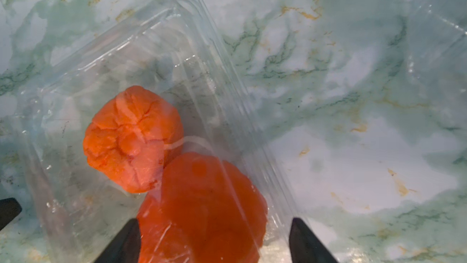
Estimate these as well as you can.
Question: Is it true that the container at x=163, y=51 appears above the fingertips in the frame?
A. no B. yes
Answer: B.

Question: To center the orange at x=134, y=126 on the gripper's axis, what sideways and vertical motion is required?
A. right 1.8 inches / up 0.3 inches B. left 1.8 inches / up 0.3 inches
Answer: B.

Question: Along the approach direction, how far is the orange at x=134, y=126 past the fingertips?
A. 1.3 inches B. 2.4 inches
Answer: B.

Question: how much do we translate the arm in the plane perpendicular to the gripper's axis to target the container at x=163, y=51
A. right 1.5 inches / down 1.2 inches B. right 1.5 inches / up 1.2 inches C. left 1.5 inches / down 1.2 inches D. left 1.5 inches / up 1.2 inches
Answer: D.

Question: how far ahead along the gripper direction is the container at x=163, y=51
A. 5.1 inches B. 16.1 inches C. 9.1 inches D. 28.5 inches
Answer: A.

